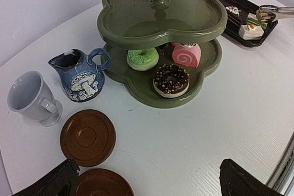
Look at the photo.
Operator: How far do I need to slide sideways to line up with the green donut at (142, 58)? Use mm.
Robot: Left: 16 mm.
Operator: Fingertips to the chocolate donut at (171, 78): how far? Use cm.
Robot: Approximately 22.8 cm.
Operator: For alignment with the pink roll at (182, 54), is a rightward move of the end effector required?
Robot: Yes.
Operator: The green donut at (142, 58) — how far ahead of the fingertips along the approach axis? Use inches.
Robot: Approximately 10.4 in.
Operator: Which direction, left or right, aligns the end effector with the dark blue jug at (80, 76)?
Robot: Left.
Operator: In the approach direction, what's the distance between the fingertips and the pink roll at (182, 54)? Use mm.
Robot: Approximately 270 mm.
